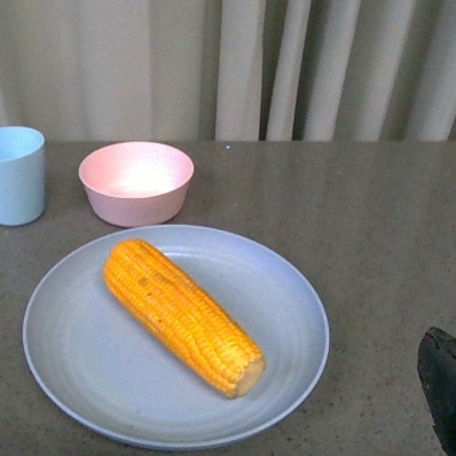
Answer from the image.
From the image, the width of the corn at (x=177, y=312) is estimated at 0.05 m.
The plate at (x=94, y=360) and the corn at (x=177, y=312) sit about 0.07 m from each other.
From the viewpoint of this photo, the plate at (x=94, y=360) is 0.39 m away.
